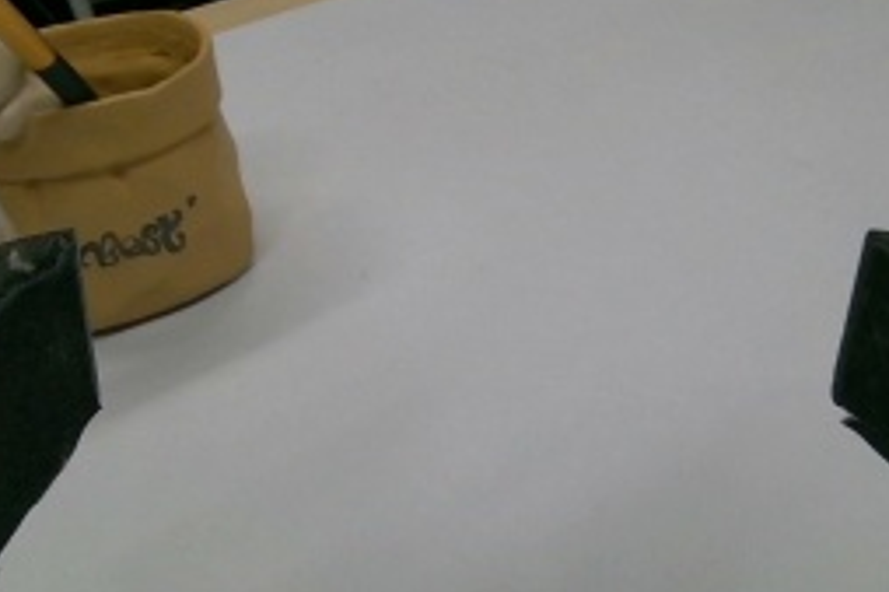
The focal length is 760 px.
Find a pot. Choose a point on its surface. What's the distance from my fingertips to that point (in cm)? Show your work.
Where the fingertips would meet: pixel (480, 269), depth ≈ 11.2 cm
Pot: pixel (113, 169), depth ≈ 21.1 cm
Forward = object depth - fingertip depth = 21.1 - 11.2 = 9.9 cm
Right of the fingertips ≈ -9.3 cm
Down from the fingertips ≈ -2.6 cm
Distance = √(forward² + right² + down²) = √(9.9² + (-9.3)² + (-2.6)²) = 13.8 cm
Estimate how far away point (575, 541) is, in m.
0.177
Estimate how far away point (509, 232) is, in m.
0.267
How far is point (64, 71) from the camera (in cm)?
19.2
